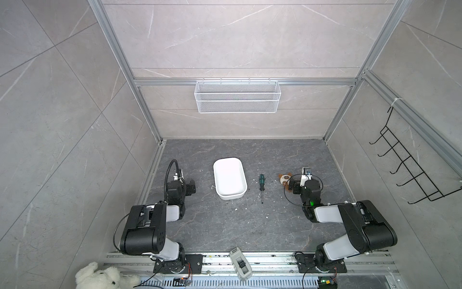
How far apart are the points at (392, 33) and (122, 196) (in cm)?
145.0
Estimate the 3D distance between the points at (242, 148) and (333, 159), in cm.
62.1
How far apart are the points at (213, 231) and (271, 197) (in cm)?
34.9
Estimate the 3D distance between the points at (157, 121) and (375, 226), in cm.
119.0
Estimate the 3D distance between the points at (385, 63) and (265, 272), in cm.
106.3
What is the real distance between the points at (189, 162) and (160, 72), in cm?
52.1
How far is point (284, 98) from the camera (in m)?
1.030
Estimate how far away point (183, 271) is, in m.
0.728
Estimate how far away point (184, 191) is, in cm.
78.4
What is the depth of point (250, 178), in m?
1.027
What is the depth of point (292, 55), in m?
0.844
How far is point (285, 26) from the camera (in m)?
0.756
